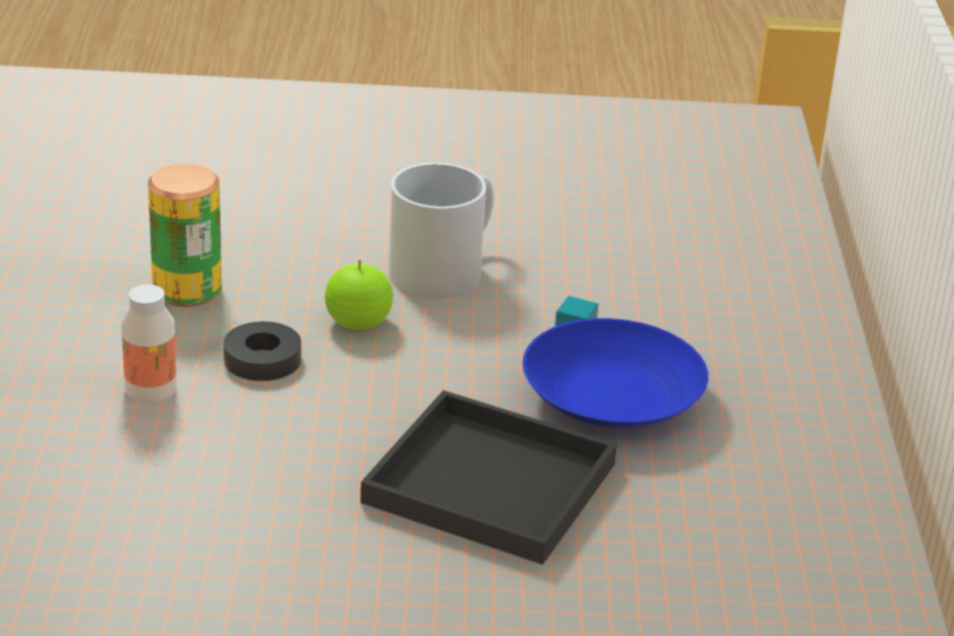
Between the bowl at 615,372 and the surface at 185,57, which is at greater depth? surface at 185,57
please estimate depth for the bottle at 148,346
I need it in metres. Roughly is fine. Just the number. 1.7
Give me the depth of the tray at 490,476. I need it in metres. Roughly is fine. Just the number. 1.7
